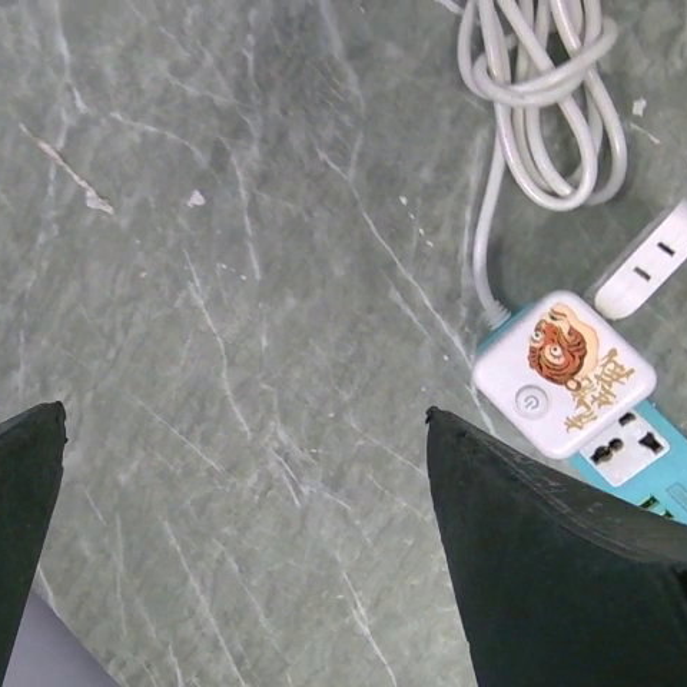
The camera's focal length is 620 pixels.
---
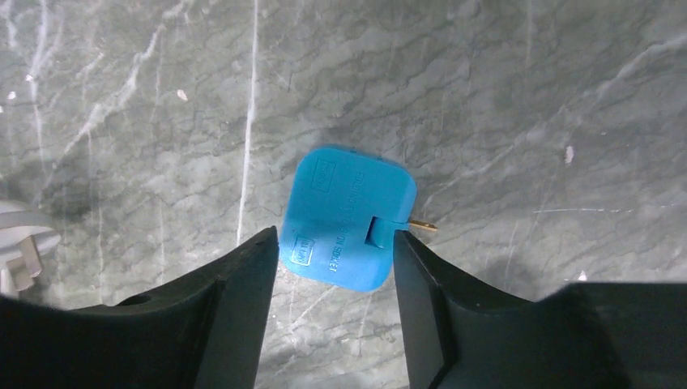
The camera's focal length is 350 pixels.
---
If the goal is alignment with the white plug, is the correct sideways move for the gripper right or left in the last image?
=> Left
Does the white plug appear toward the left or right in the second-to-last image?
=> Right
